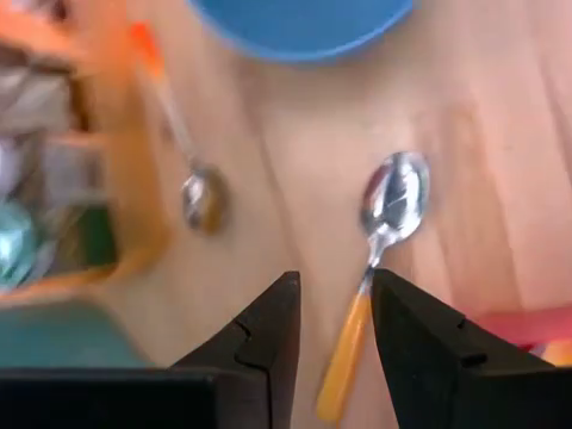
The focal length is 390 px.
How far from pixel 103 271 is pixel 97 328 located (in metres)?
0.069

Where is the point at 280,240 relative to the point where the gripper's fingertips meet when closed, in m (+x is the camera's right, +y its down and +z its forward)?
(-0.018, -0.002, 0.166)

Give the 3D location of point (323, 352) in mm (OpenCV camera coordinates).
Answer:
(27, 97, 271)

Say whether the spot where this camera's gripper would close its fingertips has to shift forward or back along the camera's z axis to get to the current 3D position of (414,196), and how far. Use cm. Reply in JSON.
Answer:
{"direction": "forward", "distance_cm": 13.5}

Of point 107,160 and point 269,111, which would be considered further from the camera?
point 269,111

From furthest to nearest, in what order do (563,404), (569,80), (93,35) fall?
(93,35), (569,80), (563,404)

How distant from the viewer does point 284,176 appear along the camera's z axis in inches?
10.78

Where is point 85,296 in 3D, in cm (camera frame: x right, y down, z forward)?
(-15.7, 6.4, 30.7)

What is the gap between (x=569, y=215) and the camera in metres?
0.237

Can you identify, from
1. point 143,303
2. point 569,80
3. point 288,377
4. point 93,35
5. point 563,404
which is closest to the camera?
point 563,404

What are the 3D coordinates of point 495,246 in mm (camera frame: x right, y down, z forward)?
(137, 21, 247)

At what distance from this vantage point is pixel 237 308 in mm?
282

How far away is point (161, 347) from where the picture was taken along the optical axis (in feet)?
0.967

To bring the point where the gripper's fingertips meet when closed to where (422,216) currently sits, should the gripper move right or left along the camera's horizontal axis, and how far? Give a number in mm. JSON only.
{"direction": "right", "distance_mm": 75}

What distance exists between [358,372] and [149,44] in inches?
11.11

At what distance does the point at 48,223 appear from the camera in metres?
0.203

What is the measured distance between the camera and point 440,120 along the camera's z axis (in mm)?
252

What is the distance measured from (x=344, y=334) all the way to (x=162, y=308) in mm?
138

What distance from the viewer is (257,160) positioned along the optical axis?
277mm

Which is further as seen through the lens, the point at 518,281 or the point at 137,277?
the point at 137,277

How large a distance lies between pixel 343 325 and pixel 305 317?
2.8cm

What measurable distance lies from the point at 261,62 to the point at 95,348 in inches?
8.95

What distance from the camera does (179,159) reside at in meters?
0.288

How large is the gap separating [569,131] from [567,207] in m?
0.048

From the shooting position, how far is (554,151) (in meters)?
0.238

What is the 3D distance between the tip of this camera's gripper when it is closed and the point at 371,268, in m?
0.158

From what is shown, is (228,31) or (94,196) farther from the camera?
(94,196)
